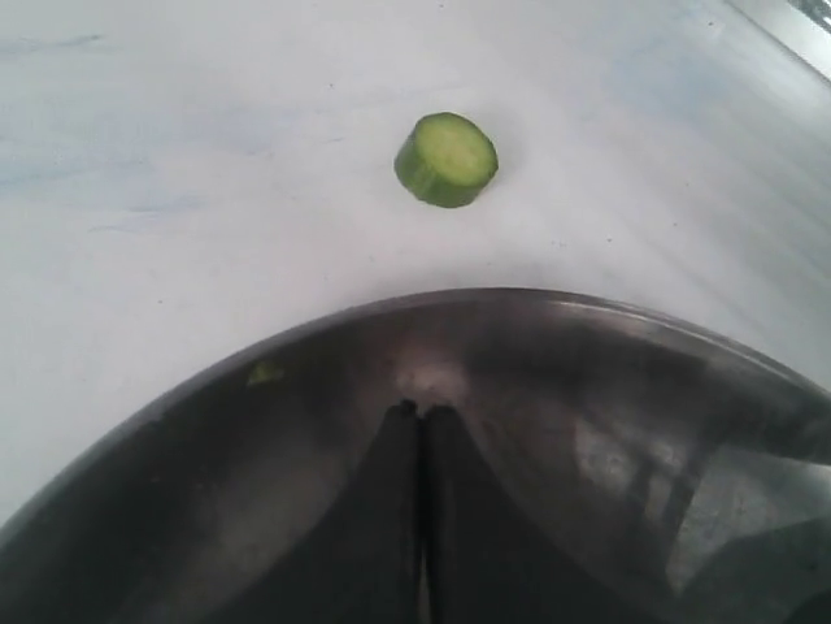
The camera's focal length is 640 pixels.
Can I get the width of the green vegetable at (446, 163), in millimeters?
25 millimeters
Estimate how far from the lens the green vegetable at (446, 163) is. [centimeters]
18.0 centimeters
